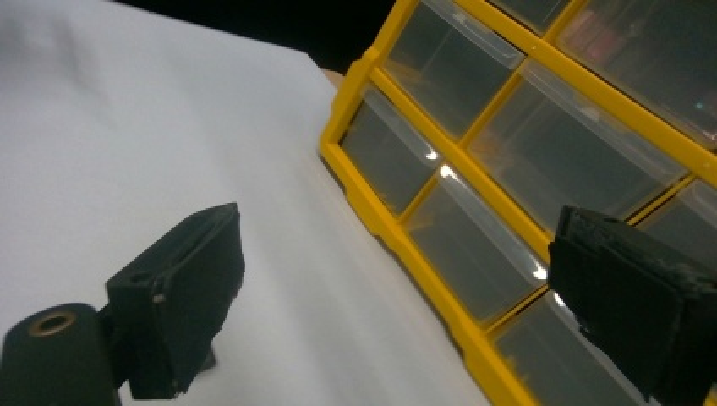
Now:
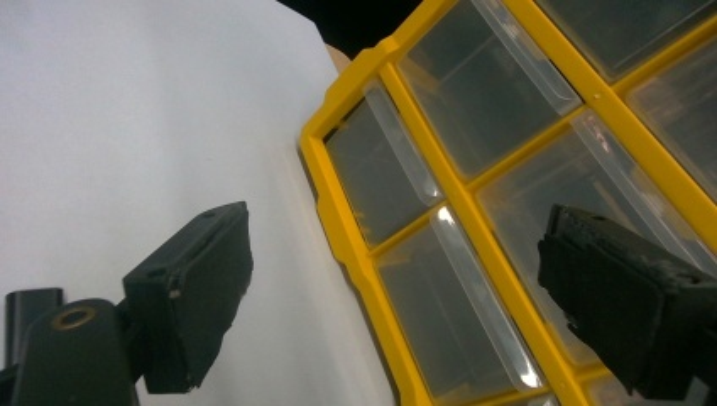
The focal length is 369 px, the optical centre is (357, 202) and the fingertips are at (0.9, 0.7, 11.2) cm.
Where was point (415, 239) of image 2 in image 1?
[430, 200]
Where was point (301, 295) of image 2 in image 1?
[351, 263]
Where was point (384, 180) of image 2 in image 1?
[395, 160]
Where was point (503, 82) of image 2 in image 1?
[472, 60]
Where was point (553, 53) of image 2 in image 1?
[495, 25]
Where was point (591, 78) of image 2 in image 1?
[525, 36]
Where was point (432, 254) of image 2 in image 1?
[451, 213]
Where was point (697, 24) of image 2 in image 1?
out of view
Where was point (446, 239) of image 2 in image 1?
[453, 189]
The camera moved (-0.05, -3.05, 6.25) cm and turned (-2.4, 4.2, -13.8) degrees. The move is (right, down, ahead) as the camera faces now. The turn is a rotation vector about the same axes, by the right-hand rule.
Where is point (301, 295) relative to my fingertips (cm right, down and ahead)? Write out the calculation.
In image 1: (351, 263)
Lens distortion: small
Without the rotation = (351, 263) rotated by (2.4, -4.2, 13.8) degrees = (312, 241)
Parallax in y = 241 - 295 = -54 px
Pixels from centre = 241 - 202 = 39 px
Depth = (focal length * move down - pixels from centre * move ahead) / parallax = (369 * (-3.05) - 39 * 6.25) / (-54) = (-1125.45 - 243.75) / (-54) = -1369.2 / (-54) = 25.4 cm
Right of the camera = (x - centre x) * depth / focal length = (301 - 357) * 25.4 / 369 = -3.9 cm
Down from the camera = (y - centre y) * depth / focal length = (295 - 202) * 25.4 / 369 = 6.4 cm
From the fingertips = (right, down, depth) - fingertips = (-3.9, 6.4, 25.4) - (0.9, 0.7, 11.2) = (-4.8, 5.7, 14.2) cm
Would closing now pinch that exact spot? no
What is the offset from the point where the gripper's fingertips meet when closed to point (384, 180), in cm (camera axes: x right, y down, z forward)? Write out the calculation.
In image 1: (395, 160)
Lens distortion: small
Without the rotation = (395, 160) rotated by (2.4, -4.2, 13.8) degrees = (379, 152)
Parallax in y = 152 - 180 = -28 px
Pixels from centre = 152 - 202 = -50 px
Depth = (focal length * move down - pixels from centre * move ahead) / parallax = (369 * (-3.05) - (-50) * 6.25) / (-28) = (-1125.45 - (-312.5)) / (-28) = -812.95 / (-28) = 29.0 cm
Right of the camera = (x - centre x) * depth / focal length = (384 - 357) * 29.0 / 369 = 2.1 cm
Down from the camera = (y - centre y) * depth / focal length = (180 - 202) * 29.0 / 369 = -1.7 cm
From the fingertips = (right, down, depth) - fingertips = (2.1, -1.7, 29.0) - (0.9, 0.7, 11.2) = (1.2, -2.4, 17.8) cm
Would closing now pinch that exact spot? no
